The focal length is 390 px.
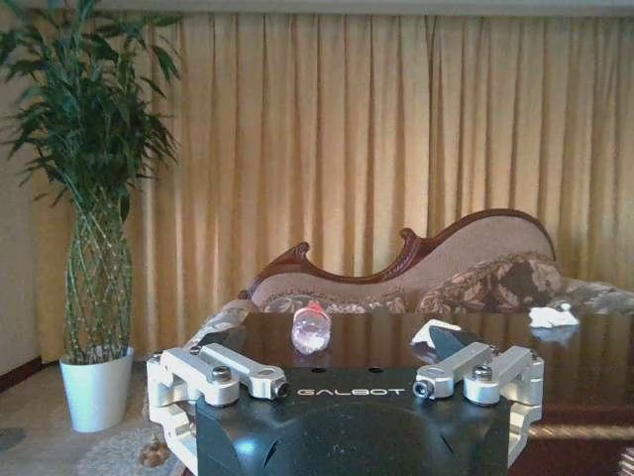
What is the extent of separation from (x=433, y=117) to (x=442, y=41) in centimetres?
50.7

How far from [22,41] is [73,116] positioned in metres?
0.531

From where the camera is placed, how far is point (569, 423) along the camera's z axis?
49.3 centimetres

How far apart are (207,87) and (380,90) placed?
1143 mm

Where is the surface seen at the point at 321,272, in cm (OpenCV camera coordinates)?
(1.5, 16.1, 209.9)

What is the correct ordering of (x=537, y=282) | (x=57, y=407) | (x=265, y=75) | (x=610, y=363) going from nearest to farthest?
(x=610, y=363)
(x=537, y=282)
(x=57, y=407)
(x=265, y=75)

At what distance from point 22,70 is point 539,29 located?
301.5 centimetres

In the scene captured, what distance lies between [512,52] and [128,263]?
2744mm

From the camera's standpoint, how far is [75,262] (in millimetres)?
1869

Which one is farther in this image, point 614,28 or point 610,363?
point 614,28

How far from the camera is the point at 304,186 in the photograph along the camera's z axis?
8.563ft

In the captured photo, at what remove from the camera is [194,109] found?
256.6 cm

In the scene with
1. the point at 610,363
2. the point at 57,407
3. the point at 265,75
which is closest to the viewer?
the point at 610,363

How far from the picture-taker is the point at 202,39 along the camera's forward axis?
8.329ft

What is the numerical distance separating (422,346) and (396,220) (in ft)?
6.528

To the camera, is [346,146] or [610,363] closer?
[610,363]

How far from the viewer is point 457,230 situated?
2110 mm

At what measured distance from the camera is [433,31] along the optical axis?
2.578 meters

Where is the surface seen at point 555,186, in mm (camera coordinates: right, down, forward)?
(1624, -378, 2661)

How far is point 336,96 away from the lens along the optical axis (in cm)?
257.6

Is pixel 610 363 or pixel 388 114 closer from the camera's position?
pixel 610 363

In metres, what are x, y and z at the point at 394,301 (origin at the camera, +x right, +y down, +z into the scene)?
(0.370, 0.291, 1.900)

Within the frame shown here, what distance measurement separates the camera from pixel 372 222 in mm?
2640
